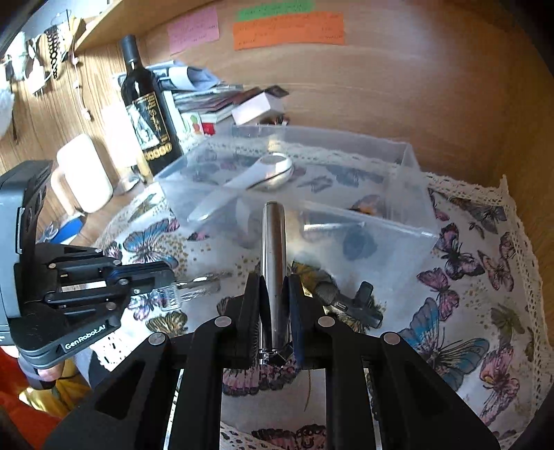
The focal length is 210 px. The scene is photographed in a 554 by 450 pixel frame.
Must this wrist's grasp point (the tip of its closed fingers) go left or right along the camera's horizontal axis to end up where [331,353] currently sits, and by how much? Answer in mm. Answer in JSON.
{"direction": "right", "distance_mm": 19}

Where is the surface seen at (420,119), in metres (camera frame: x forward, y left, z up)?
(0.265, -0.253, 0.189)

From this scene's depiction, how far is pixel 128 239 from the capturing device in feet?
0.758

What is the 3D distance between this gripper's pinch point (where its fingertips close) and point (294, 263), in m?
0.066

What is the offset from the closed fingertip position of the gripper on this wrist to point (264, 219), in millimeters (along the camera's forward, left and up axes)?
(11, 7, 43)

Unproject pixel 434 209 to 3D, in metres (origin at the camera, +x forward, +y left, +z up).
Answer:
(0.224, -0.214, 0.027)

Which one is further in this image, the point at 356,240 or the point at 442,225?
the point at 442,225

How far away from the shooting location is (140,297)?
0.580 feet

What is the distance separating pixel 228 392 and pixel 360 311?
112 mm

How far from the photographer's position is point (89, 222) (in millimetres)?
295

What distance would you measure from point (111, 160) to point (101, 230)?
0.196 metres

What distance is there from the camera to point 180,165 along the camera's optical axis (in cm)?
22.2

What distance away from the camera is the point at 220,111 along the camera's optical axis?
31.4cm

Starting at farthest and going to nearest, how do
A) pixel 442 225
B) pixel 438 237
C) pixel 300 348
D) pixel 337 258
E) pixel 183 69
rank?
pixel 183 69 → pixel 442 225 → pixel 337 258 → pixel 438 237 → pixel 300 348

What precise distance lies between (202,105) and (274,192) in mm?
199

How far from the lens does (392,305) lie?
151mm

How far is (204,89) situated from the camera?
31.4cm

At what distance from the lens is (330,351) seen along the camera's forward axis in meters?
0.065

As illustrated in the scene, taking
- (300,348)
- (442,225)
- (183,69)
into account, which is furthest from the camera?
(183,69)

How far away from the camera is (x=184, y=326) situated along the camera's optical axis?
0.156 meters

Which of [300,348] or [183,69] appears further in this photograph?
[183,69]

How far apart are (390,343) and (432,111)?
37.6 cm

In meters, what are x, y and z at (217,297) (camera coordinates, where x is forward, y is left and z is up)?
(0.176, 0.048, -0.059)

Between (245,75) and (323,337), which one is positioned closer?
(323,337)

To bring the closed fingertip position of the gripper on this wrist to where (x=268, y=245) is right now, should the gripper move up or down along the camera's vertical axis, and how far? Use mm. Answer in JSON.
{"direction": "up", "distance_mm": 27}

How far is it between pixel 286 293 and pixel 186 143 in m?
0.351

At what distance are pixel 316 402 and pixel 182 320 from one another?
125 millimetres
